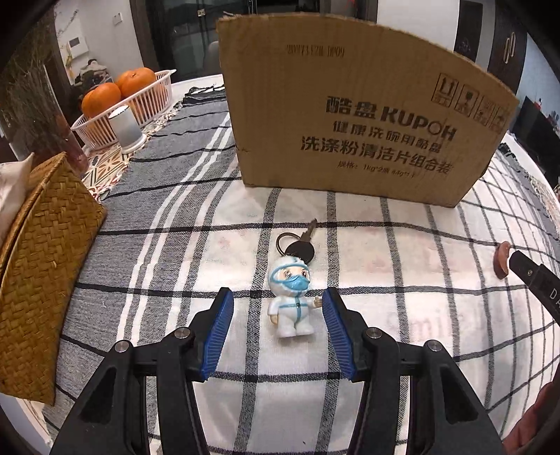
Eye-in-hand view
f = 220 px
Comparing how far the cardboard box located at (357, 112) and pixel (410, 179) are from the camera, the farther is pixel (410, 179).
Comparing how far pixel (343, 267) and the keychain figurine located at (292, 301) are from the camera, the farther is pixel (343, 267).
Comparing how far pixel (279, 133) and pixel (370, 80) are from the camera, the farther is pixel (279, 133).
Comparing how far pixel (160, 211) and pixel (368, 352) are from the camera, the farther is pixel (160, 211).
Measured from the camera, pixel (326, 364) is 11.5 centimeters away.
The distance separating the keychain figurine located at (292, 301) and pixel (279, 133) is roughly 11.3 centimeters.
